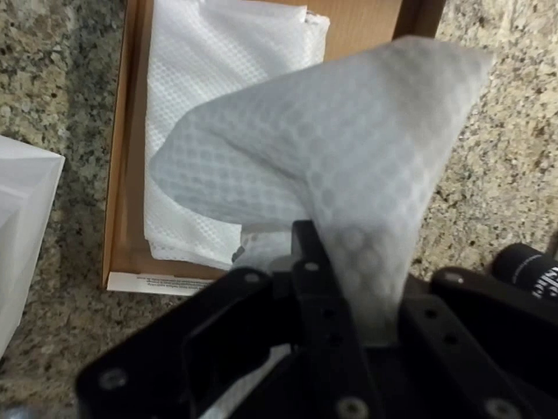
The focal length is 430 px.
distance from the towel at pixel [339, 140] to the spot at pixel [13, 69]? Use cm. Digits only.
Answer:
41.7
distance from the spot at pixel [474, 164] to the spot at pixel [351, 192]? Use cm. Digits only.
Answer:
52.6
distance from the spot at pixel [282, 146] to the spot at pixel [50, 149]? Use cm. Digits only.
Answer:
39.3
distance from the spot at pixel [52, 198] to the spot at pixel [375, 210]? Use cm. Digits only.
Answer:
41.6
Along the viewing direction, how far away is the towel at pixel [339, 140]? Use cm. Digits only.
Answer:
14.0
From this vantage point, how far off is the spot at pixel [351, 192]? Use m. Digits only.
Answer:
0.134
